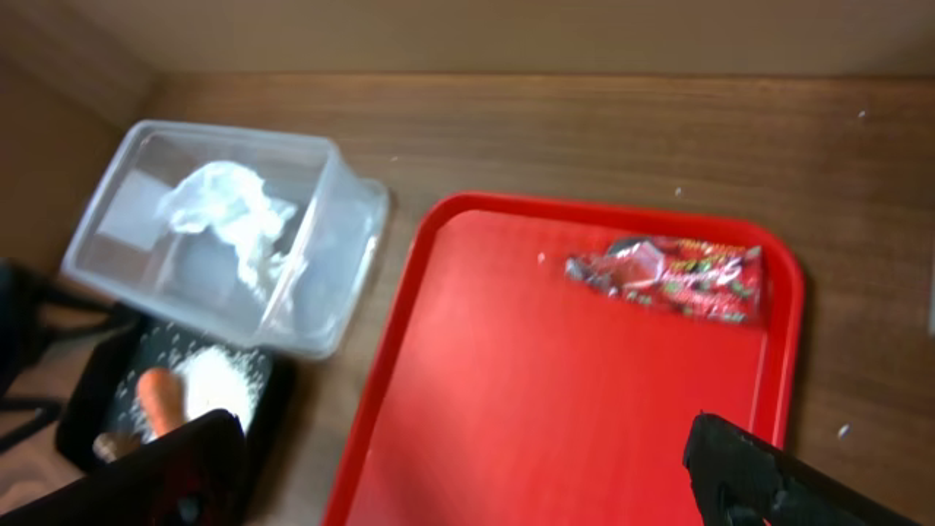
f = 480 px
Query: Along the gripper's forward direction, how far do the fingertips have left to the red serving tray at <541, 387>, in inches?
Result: 8.6 inches
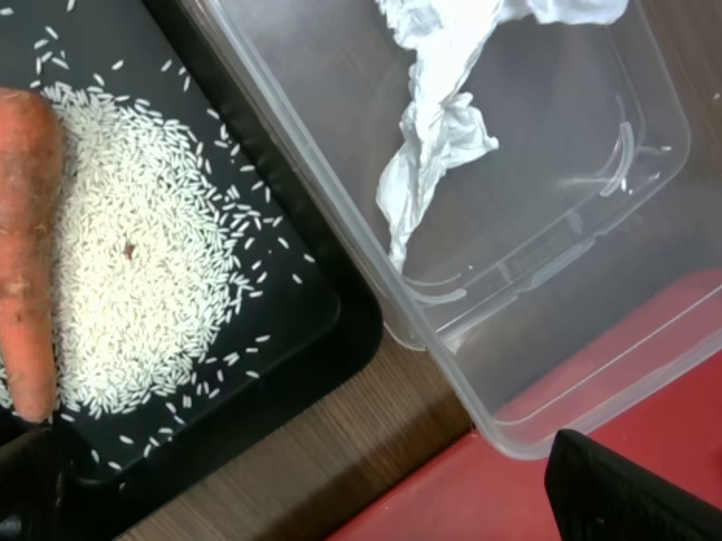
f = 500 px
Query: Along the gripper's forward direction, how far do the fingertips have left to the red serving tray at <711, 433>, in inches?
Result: 6.5 inches
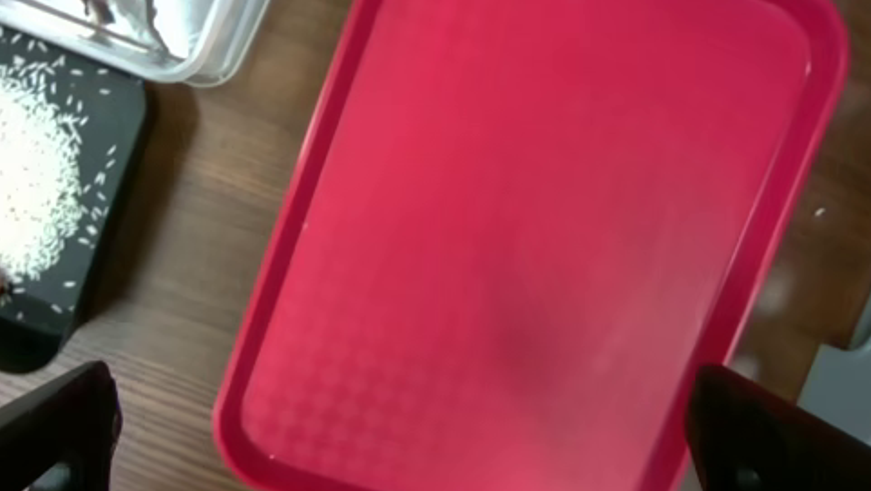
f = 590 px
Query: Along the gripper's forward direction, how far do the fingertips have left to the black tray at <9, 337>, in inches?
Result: 7.8 inches
